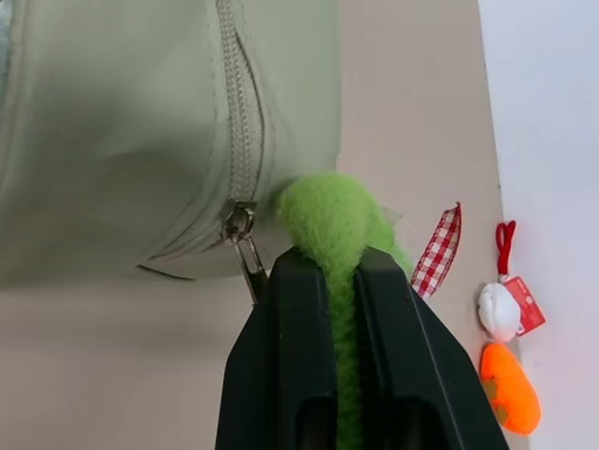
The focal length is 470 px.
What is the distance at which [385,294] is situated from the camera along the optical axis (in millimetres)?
73

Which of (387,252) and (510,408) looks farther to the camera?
(510,408)

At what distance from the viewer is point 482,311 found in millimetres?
528

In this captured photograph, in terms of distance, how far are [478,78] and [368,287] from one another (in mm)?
646

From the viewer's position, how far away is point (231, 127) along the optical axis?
8.8 cm

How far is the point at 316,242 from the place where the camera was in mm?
82

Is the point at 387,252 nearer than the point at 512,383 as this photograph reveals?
Yes

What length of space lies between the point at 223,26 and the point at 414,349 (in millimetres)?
68

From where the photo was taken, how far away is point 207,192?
0.09 m

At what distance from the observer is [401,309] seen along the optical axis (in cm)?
7.0

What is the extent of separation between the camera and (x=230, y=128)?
0.09 m

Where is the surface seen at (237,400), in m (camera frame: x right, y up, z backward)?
(-0.008, -0.023, -0.062)

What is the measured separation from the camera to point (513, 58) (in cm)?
62.1

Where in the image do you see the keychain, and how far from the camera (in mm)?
(327, 215), 84 mm

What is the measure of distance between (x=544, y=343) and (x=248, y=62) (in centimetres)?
61.8

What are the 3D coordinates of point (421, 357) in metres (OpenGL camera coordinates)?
(0.016, -0.018, -0.064)

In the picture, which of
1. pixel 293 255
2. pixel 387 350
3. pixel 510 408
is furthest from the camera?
pixel 510 408
